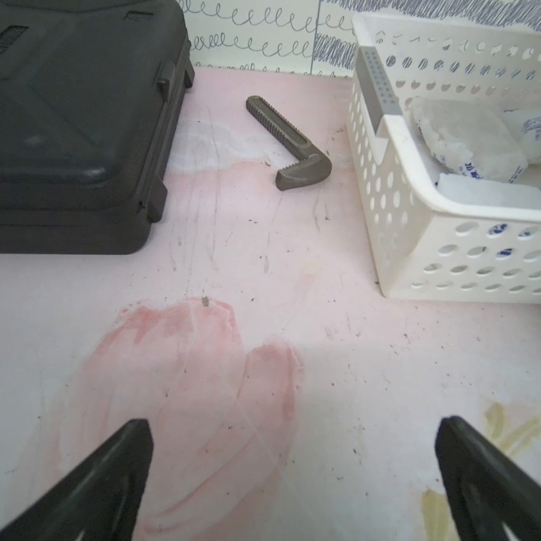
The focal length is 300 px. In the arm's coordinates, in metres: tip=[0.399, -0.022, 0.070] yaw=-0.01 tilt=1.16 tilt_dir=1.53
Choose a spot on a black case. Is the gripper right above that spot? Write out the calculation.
Black case: at (25, 107)
Going straight down, the gripper lands at: (285, 464)
Offset right in the picture ~ -0.140 m
Offset up in the picture ~ 0.136 m
Picture right, in the arm's axes = (cos(yaw), sin(yaw)) = (cos(-0.01), sin(-0.01)) = (1.000, -0.010)
Picture up, in the arm's axes = (-sin(yaw), cos(yaw)) = (0.010, 1.000)
Move = offset right * picture right + offset up * picture up = -0.140 * (1.000, -0.010) + 0.136 * (0.010, 1.000) = (-0.139, 0.137) m
Target = tip + move = (0.399, -0.022) + (-0.139, 0.137) = (0.260, 0.115) m
Distance to move = sqrt((-0.139)**2 + 0.137**2) = 0.195 m
Lined up (within 0.02 m)? 0.195 >= 0.02, so no
